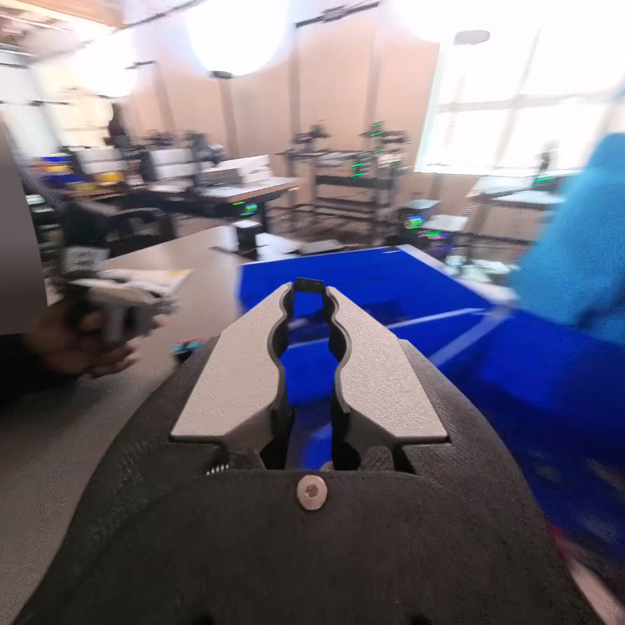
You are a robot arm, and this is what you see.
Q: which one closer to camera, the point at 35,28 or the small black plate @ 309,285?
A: The small black plate @ 309,285, it seems.
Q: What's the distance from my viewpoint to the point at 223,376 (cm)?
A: That's 7.9 centimetres.
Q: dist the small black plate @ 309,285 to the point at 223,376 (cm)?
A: roughly 7.8 centimetres
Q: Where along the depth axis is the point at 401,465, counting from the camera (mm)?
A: About 63 millimetres.
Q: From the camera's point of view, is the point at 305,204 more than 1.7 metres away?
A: yes
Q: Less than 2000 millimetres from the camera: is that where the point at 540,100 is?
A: no
